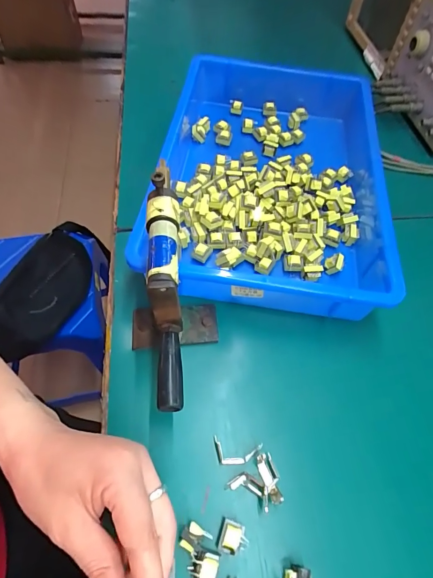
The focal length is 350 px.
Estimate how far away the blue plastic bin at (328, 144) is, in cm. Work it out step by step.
Edge pixels: (282, 67), (282, 311)
True span ≈ 29.1 cm
Apparent span = 311 - 67 = 244 px
Distance from the camera = focal length * true span / apparent span = 350 * 29.1 / 244 = 41.7 cm
